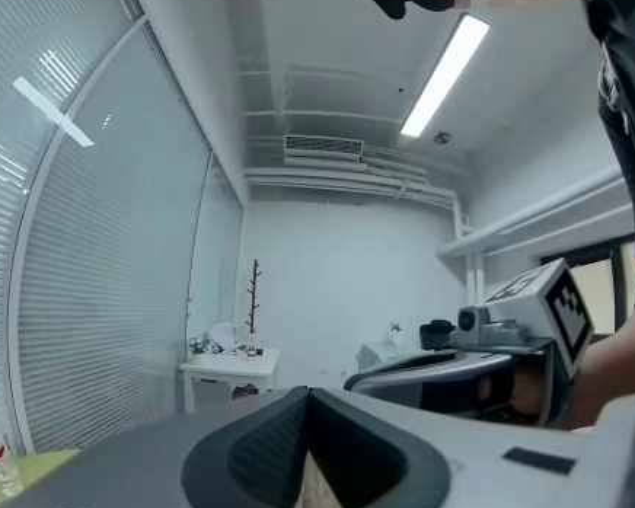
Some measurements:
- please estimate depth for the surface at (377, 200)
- Estimated at 313 cm.
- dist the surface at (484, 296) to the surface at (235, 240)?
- Straight line: 325 cm.
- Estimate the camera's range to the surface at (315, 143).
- Roughly 235 cm from the viewpoint.
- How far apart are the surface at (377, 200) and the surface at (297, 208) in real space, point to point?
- roughly 116 cm
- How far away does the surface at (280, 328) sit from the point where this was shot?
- Maybe 261 cm.
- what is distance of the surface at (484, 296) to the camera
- Looks like 253 cm.
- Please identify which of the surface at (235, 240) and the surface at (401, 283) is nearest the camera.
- It looks like the surface at (235, 240) is nearer.
